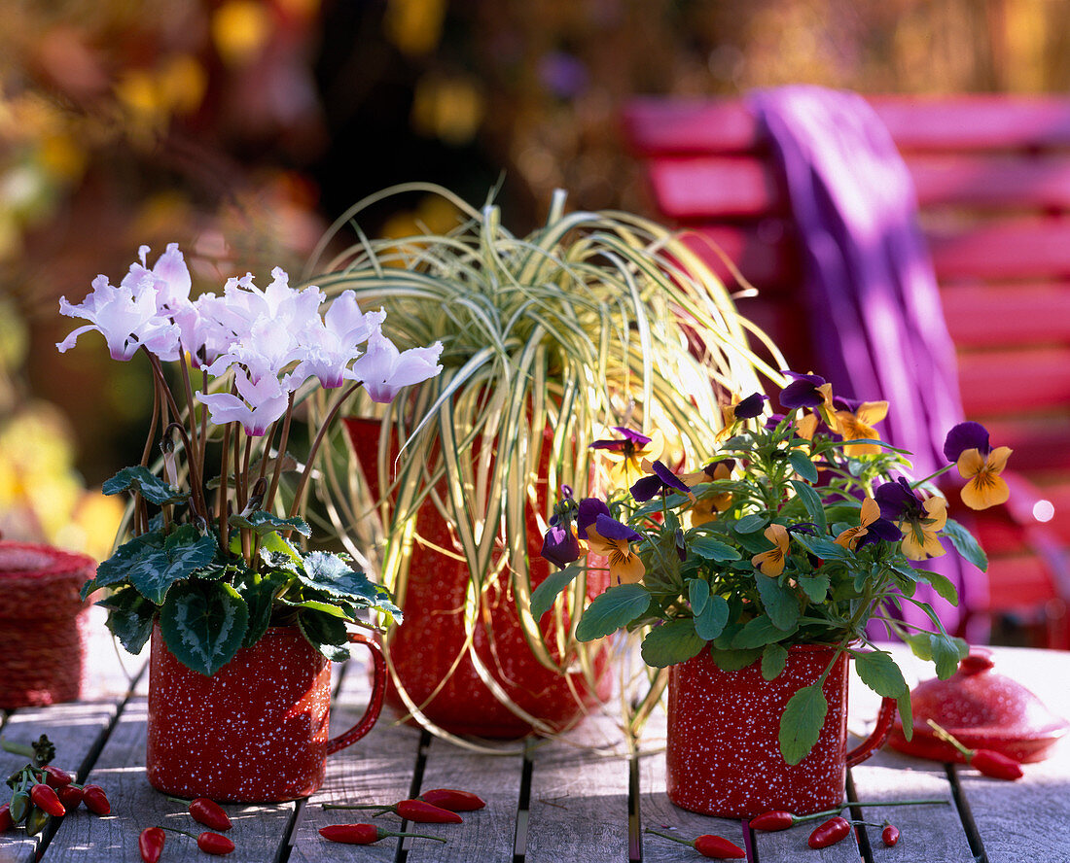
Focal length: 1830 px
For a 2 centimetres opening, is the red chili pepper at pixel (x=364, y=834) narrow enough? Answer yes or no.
yes
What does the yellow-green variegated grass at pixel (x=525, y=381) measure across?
about 24.9 centimetres
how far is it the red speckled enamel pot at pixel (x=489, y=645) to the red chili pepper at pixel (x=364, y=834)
about 17.4 centimetres
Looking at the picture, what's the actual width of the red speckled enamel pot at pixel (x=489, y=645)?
about 13.8 centimetres
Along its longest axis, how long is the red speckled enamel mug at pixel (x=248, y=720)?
about 12.0 centimetres
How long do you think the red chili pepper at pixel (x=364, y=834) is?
about 5.9 centimetres
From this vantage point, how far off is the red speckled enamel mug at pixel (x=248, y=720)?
about 88.8 centimetres
